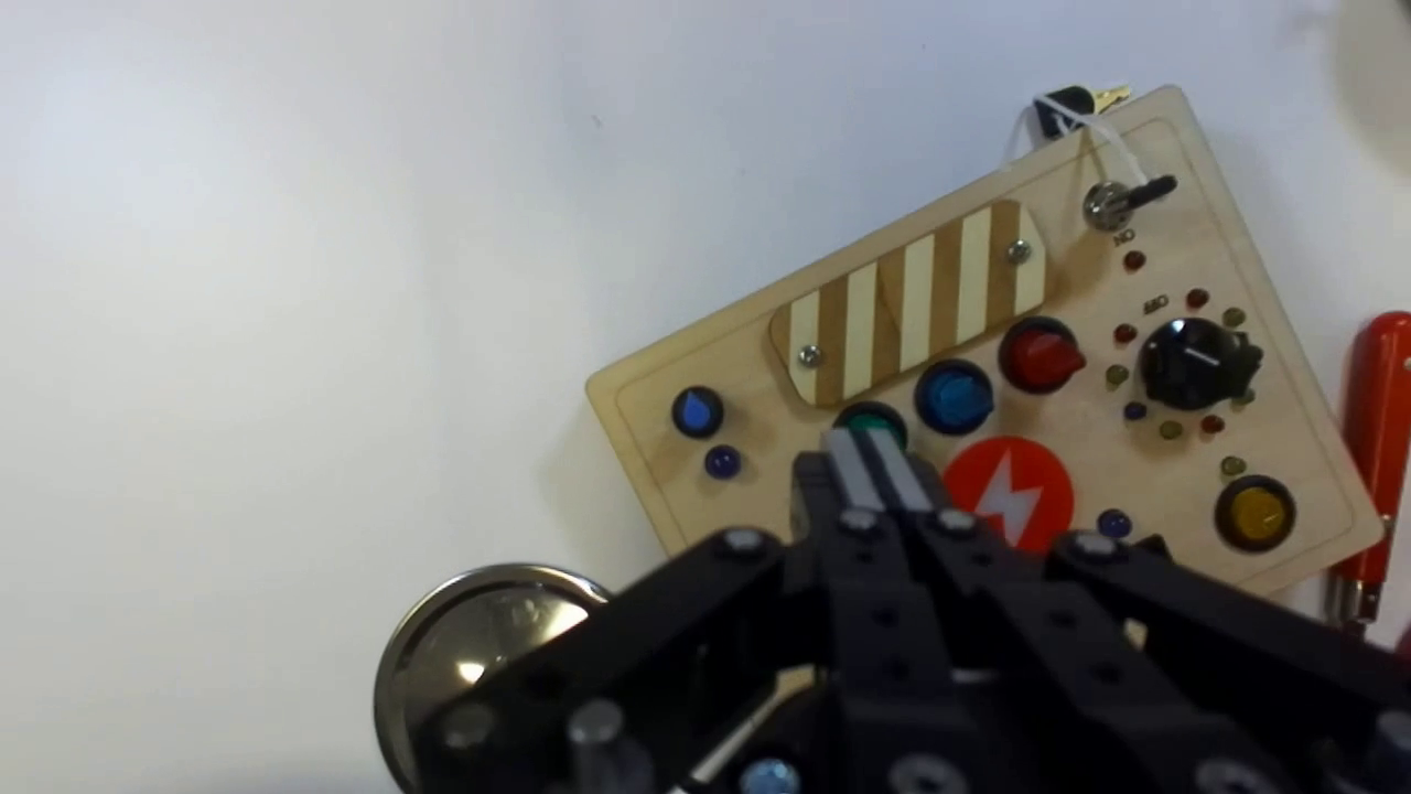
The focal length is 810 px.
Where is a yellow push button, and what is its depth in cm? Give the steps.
Pixel: (1257, 515)
Edge pixels: (1215, 514), (1295, 514)
Apparent span = 1295 - 1215 = 80 px
Actual span ≈ 2.2 cm
Distance = focal length * actual span / apparent span = 810 * 2.2 / 80 = 22.3 cm
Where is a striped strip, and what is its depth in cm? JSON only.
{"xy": [914, 303], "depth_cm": 22.9}
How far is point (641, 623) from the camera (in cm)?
10.3
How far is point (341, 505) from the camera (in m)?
0.279
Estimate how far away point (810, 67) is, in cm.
26.1
